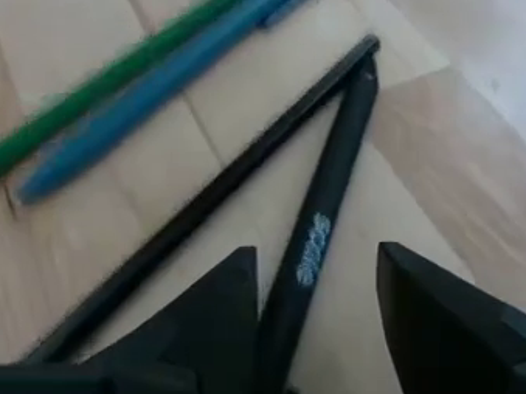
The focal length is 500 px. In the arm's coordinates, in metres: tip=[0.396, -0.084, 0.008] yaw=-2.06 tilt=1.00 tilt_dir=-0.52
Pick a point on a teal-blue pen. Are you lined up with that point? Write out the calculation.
Teal-blue pen: pixel (174, 73)
Spot straight below the gripper: (311, 281)
Offset right in the picture ≈ -0.039 m
Offset up in the picture ≈ 0.067 m
Picture right, in the arm's axes = (cos(yaw), sin(yaw)) = (cos(-2.06), sin(-2.06)) = (-0.470, -0.883)
Picture up, in the arm's axes = (-sin(yaw), cos(yaw)) = (0.883, -0.470)
Move = offset right × picture right + offset up × picture up = -0.039 × (-0.470, -0.883) + 0.067 × (0.883, -0.470) = (0.077, 0.003) m
Target = tip + move = (0.396, -0.084) + (0.077, 0.003) = (0.473, -0.081) m
Length of the move = √(0.077² + 0.003²) = 0.077 m
Lined up (within 0.02 m)? 0.077 ≥ 0.02, so no
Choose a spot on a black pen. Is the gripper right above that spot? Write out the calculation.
Black pen: pixel (314, 227)
Spot straight below the gripper: (311, 281)
Offset right in the picture ≈ 0.001 m
Offset up in the picture ≈ 0.014 m
Picture right, in the arm's axes = (cos(yaw), sin(yaw)) = (cos(-2.06), sin(-2.06)) = (-0.470, -0.883)
Picture up, in the arm's axes = (-sin(yaw), cos(yaw)) = (0.883, -0.470)
Move = offset right × picture right + offset up × picture up = 0.001 × (-0.470, -0.883) + 0.014 × (0.883, -0.470) = (0.012, -0.007) m
Target = tip + move = (0.396, -0.084) + (0.012, -0.007) = (0.408, -0.091) m
Length of the move = √(0.012² + (-0.007)²) = 0.014 m
Lined up (within 0.02 m)? 0.014 < 0.02, so yes
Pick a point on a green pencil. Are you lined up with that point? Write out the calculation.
Green pencil: pixel (79, 98)
Spot straight below the gripper: (311, 281)
Offset right in the picture ≈ -0.065 m
Offset up in the picture ≈ 0.055 m
Picture right, in the arm's axes = (cos(yaw), sin(yaw)) = (cos(-2.06), sin(-2.06)) = (-0.470, -0.883)
Picture up, in the arm's axes = (-sin(yaw), cos(yaw)) = (0.883, -0.470)
Move = offset right × picture right + offset up × picture up = -0.065 × (-0.470, -0.883) + 0.055 × (0.883, -0.470) = (0.079, 0.032) m
Target = tip + move = (0.396, -0.084) + (0.079, 0.032) = (0.475, -0.052) m
Length of the move = √(0.079² + 0.032²) = 0.085 m
Lined up (within 0.02 m)? 0.085 ≥ 0.02, so no
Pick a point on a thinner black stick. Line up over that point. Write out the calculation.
Thinner black stick: pixel (210, 207)
Spot straight below the gripper: (311, 281)
Offset right in the picture ≈ -0.025 m
Offset up in the picture ≈ 0.022 m
Picture right, in the arm's axes = (cos(yaw), sin(yaw)) = (cos(-2.06), sin(-2.06)) = (-0.470, -0.883)
Picture up, in the arm's axes = (-sin(yaw), cos(yaw)) = (0.883, -0.470)
Move = offset right × picture right + offset up × picture up = -0.025 × (-0.470, -0.883) + 0.022 × (0.883, -0.470) = (0.031, 0.012) m
Target = tip + move = (0.396, -0.084) + (0.031, 0.012) = (0.427, -0.072) m
Length of the move = √(0.031² + 0.012²) = 0.033 m
Lined up already (within 0.02 m)? 0.033 ≥ 0.02, so no
